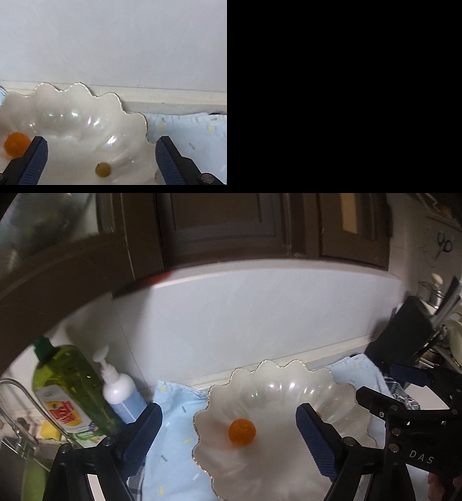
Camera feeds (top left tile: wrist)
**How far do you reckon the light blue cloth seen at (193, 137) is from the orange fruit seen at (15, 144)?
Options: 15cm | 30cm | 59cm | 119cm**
30cm

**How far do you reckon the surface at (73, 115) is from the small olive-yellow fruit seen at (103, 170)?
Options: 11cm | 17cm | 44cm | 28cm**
11cm

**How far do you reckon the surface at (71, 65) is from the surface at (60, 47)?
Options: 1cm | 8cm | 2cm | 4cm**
4cm

